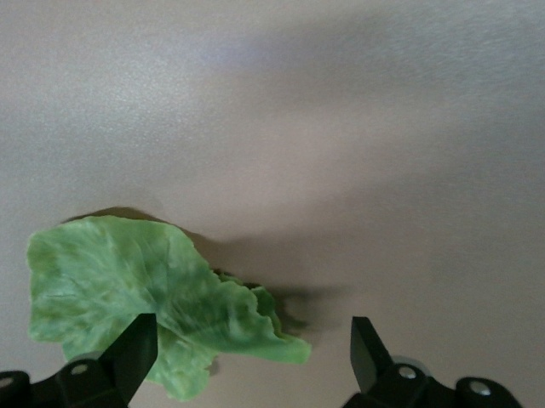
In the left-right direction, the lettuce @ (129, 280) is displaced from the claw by 6.2 centimetres left.
